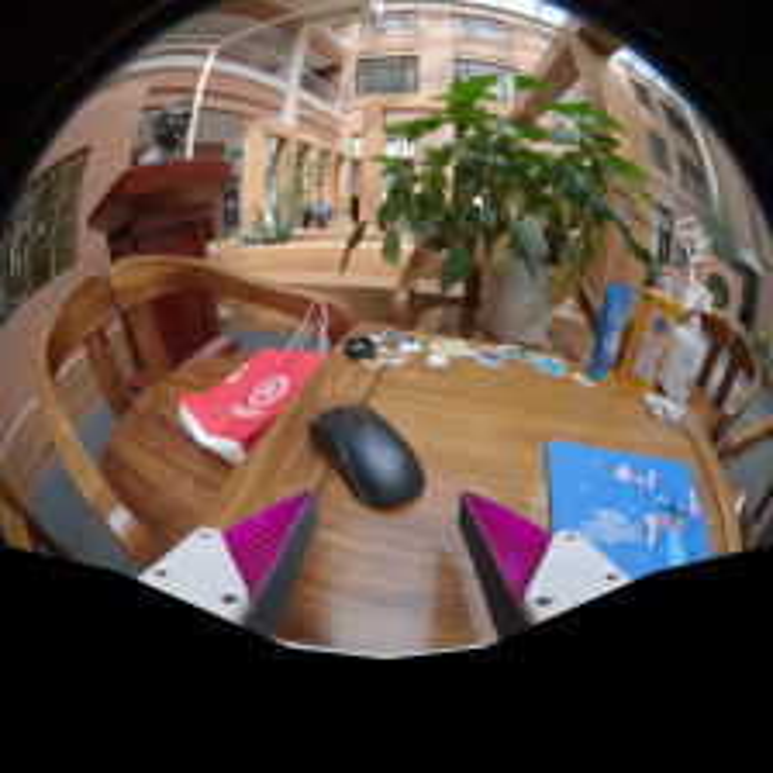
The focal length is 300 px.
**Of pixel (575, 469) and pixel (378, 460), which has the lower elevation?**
pixel (575, 469)

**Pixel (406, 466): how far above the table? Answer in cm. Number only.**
2.2

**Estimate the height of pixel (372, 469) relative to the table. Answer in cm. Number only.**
2.4

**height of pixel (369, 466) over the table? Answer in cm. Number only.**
2.4

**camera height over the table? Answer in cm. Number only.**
20.4

